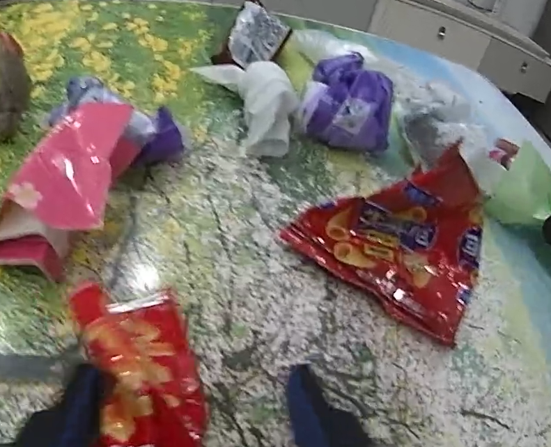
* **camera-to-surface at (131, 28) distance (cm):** 32.1
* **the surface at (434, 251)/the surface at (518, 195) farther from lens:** surface at (518, 195)
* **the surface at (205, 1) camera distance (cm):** 125.0
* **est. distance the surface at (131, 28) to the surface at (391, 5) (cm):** 137.4
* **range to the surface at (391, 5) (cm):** 140.0
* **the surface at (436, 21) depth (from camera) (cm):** 148.2
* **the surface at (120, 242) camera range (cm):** 16.3
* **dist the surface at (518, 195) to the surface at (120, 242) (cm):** 22.6
